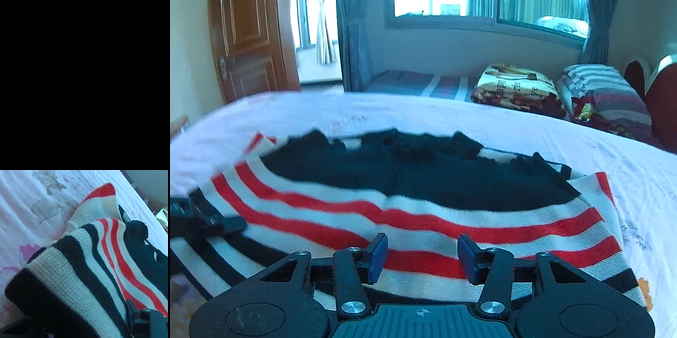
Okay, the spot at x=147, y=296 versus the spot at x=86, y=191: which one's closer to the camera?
spot at x=147, y=296
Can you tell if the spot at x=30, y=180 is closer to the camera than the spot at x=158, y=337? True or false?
false
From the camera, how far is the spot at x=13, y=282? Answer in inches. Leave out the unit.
2.9
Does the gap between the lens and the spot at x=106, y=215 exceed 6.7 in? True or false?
true
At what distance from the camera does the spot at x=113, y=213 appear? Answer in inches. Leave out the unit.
9.0
